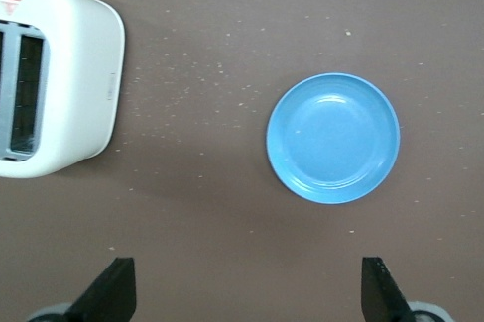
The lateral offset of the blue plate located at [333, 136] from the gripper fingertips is 10 cm right.
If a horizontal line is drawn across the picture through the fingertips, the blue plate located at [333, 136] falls above it.
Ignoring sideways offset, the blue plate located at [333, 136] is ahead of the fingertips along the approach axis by 43 cm.
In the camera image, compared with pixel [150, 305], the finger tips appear higher.
